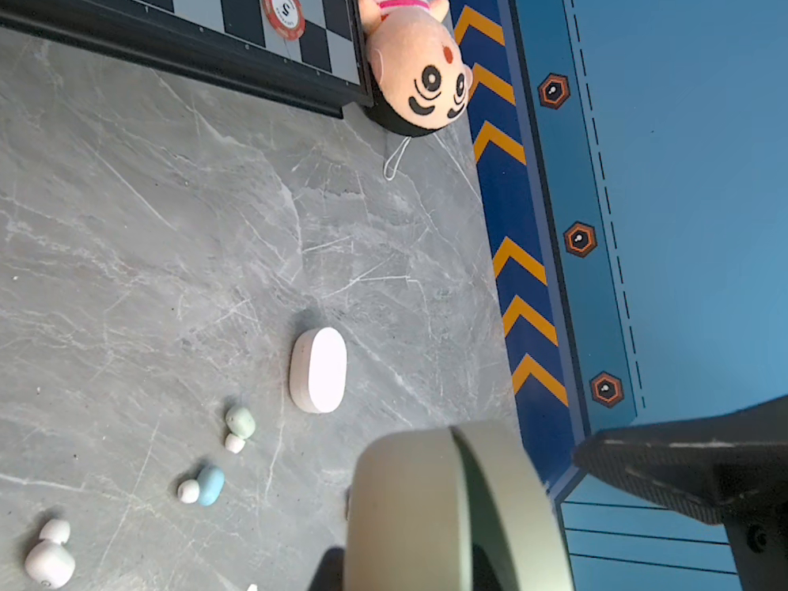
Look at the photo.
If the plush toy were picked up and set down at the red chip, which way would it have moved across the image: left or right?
Left.
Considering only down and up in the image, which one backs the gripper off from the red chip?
Down.
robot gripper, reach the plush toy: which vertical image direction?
Up.
